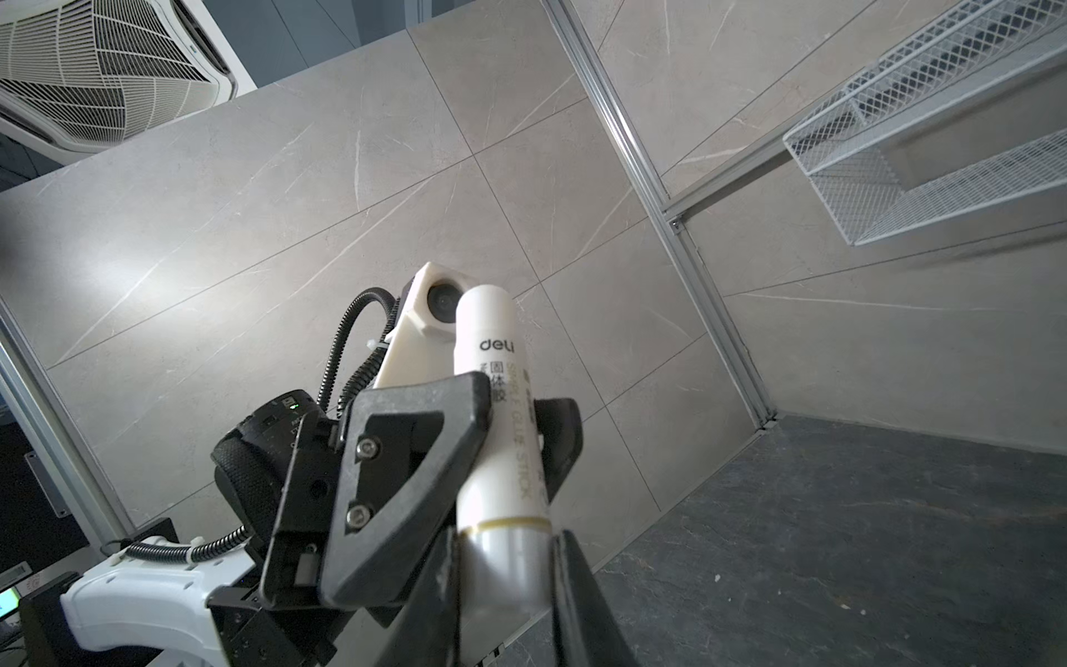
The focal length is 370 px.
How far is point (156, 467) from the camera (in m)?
0.559
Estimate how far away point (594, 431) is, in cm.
70.5
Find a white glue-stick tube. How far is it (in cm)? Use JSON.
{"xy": [502, 503], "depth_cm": 9.0}
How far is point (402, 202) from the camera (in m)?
0.669
